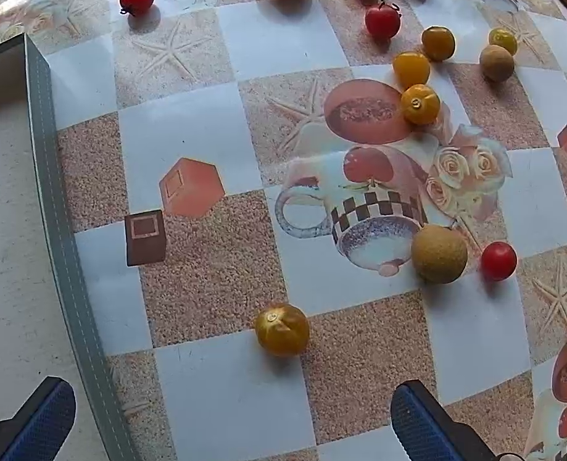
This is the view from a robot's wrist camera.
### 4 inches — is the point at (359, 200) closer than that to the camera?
Nope

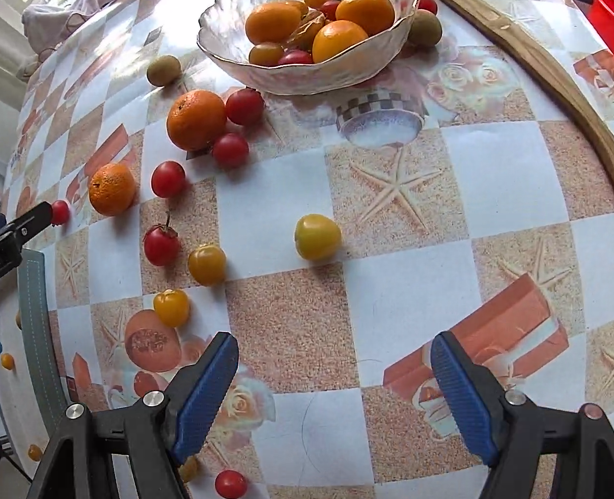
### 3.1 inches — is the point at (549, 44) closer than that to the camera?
Nope

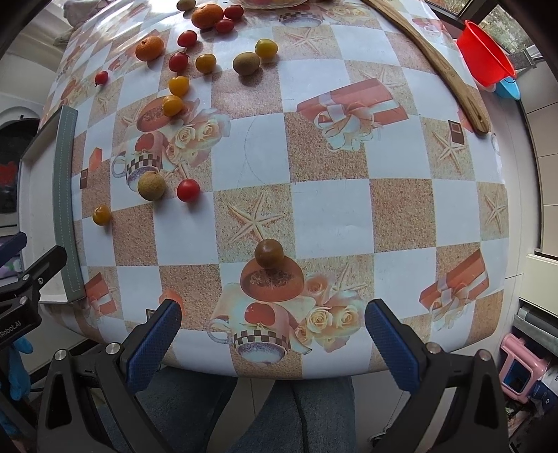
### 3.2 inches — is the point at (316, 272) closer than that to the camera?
Nope

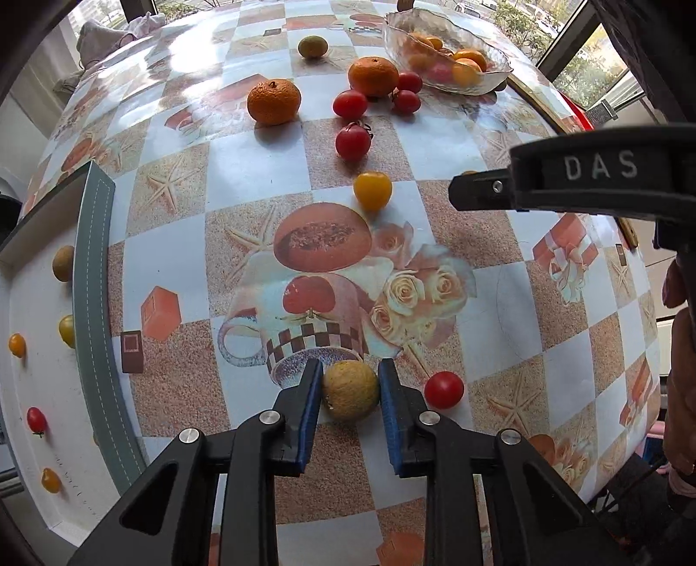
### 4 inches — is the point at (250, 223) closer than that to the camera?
Nope

